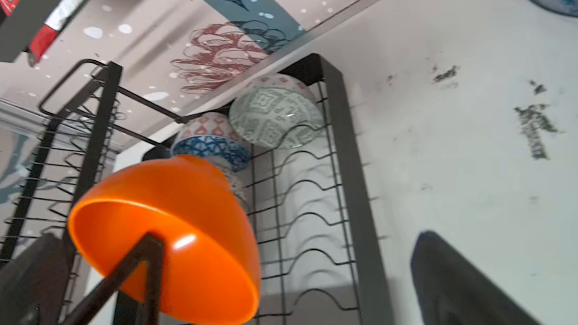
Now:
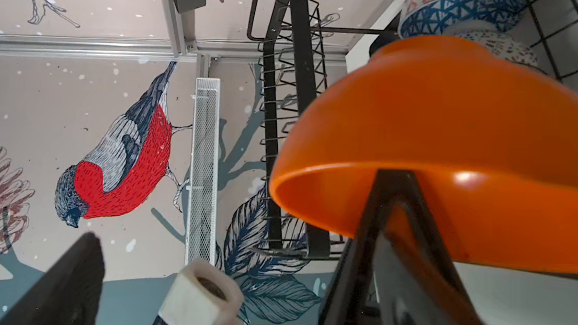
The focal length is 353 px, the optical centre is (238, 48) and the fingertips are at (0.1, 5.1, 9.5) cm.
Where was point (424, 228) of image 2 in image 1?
[153, 282]
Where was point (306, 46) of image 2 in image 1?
[101, 137]
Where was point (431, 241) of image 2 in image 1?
[153, 292]
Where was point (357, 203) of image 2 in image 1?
[119, 252]
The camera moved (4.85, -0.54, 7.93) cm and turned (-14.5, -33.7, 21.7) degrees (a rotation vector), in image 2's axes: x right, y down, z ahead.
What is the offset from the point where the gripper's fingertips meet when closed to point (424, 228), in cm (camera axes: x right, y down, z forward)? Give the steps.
Same point in image 1: (153, 282)
Lens distortion: small, but non-square pixels can throw off triangulation
Depth ≈ 15.0 cm
Right of the camera ≈ 7.9 cm
Down from the camera ≈ 7.2 cm
Offset = (right, down, depth) - fingertips = (7.9, 7.2, 15.0) - (0.1, 5.1, 9.5) = (7.8, 2.1, 5.5) cm
If I closed now, would that point be between the fingertips? no
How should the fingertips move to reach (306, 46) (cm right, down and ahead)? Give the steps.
Same point in image 1: (101, 137)
Lens distortion: small, but non-square pixels can throw off triangulation
Depth ≈ 33.6 cm
Right of the camera = (x - centre x) × depth / focal length = (306 - 238) × 33.6 / 353 = 6.5 cm
Down from the camera = (y - centre y) × depth / focal length = (46 - 48) × 33.6 / 353 = -0.2 cm
Offset = (right, down, depth) - fingertips = (6.5, -0.2, 33.6) - (0.1, 5.1, 9.5) = (6.4, -5.3, 24.1) cm
If I closed now, would that point be between the fingertips? no
